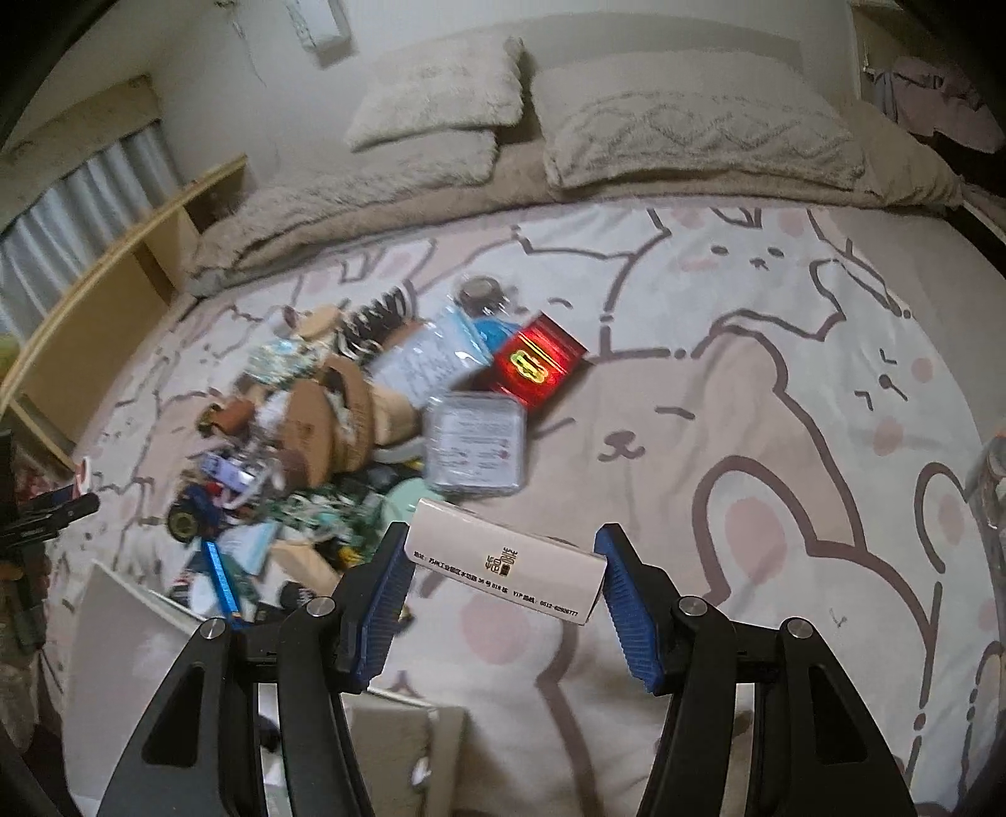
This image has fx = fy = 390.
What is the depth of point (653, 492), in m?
0.254
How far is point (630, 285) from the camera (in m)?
0.395
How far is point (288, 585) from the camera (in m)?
0.256
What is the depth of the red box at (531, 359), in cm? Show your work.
Physical size ≈ 5.9 cm
Edges: (507, 340), (562, 385)
Apparent size = √((562 − 507)² + (385 − 340)²) = 71 px
Distance from the camera = focal length × physical size / apparent size = 390 × 5.9 / 71 = 32.4 cm
